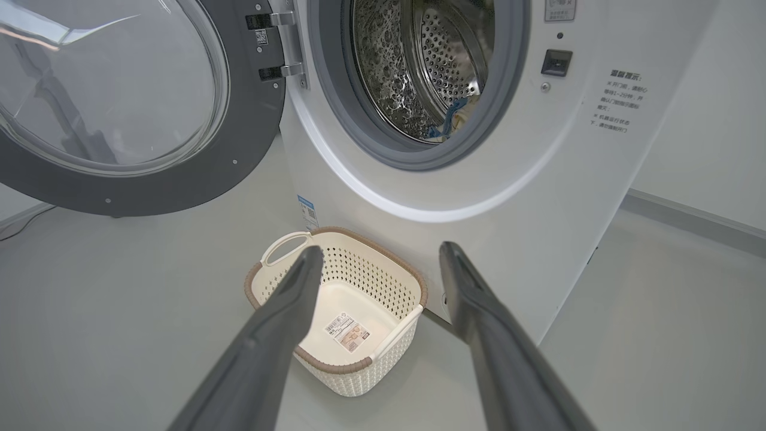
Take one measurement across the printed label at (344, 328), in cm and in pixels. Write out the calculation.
Actual size ≈ 7.3 cm
Edge pixels: (334, 319), (360, 344)
Size in the image = √((360 - 334)² + (344 - 319)²) = 36 px
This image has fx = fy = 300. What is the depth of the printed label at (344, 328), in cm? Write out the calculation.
Distance = focal length · actual size / size in the image = 300 · 7.3 / 36 = 60.8 cm
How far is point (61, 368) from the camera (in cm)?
53.6
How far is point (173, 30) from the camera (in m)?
0.37
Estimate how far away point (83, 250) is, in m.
0.81
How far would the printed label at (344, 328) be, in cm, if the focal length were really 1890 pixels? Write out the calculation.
Distance = focal length · actual size / size in the image = 1890 · 7.3 / 36 = 383.2 cm
